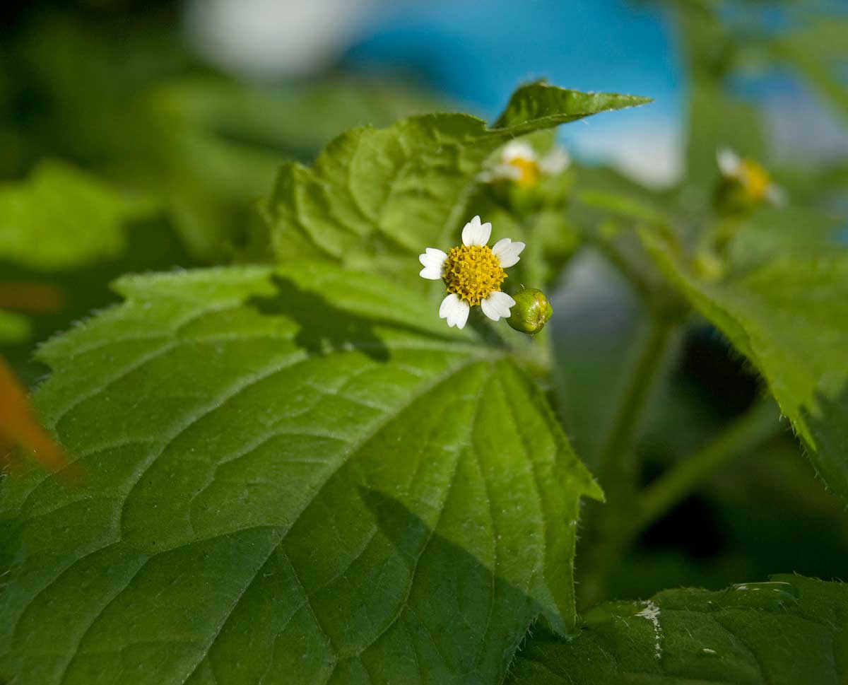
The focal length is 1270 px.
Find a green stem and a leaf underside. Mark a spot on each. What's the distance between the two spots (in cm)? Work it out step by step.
Green stem: at (620, 468), depth ~ 10.3 cm
Leaf underside: at (405, 182), depth ~ 8.2 cm
Offset across the image ~ 2.7 cm
Depth offset = 10.3 - 8.2 = 2.1 cm
Distance = sqrt(offset across the image**2 + depth offset**2) = sqrt(2.7**2 + 2.1**2) = 3.4 cm
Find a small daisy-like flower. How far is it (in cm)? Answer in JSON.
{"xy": [472, 273], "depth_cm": 7.6}
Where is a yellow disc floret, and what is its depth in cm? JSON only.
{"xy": [472, 273], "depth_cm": 7.6}
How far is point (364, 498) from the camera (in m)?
0.073
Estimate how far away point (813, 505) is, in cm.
13.3
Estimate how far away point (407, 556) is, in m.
0.071
